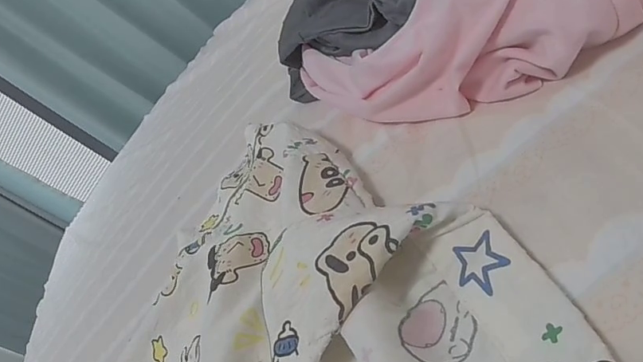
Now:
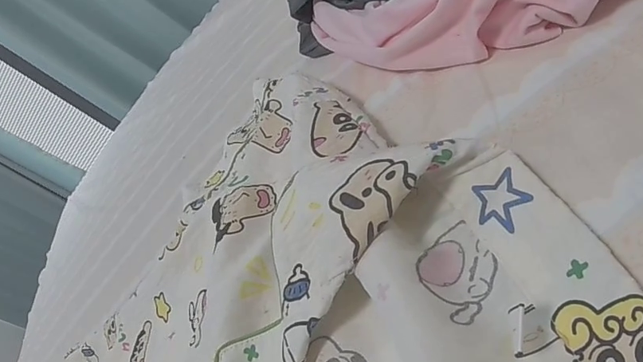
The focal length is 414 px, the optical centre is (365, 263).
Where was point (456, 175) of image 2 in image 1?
[438, 236]
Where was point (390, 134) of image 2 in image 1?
[377, 188]
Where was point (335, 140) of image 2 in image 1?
[322, 196]
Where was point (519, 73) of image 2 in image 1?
[500, 129]
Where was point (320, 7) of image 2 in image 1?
[309, 54]
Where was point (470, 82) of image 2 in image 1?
[452, 137]
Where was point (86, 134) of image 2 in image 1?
[84, 163]
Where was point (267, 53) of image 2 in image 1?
[260, 94]
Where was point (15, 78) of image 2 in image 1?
[13, 109]
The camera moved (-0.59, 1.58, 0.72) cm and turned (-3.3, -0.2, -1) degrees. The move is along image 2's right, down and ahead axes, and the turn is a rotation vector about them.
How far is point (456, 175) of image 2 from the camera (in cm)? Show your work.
In image 1: (438, 236)
Lens distortion: small
Without the rotation = (438, 236) rotated by (3.3, 0.2, 1) degrees = (441, 213)
Parallax in y = 213 - 175 = 38 px
Pixels from centre = 213 - 263 = -50 px
Depth = (focal length · move down - pixels from centre · move ahead) / parallax = (414 · 1.58 - (-50) · 0.72) / 38 = (654.12 - (-36)) / 38 = 690.12 / 38 = 18.2 cm
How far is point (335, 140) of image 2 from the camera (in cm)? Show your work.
In image 1: (322, 196)
Lens distortion: small
Without the rotation = (322, 196) rotated by (3.3, 0.2, 1) degrees = (324, 171)
Parallax in y = 171 - 140 = 31 px
Pixels from centre = 171 - 263 = -92 px
Depth = (focal length · move down - pixels from centre · move ahead) / parallax = (414 · 1.58 - (-92) · 0.72) / 31 = (654.12 - (-66.24)) / 31 = 720.36 / 31 = 23.2 cm
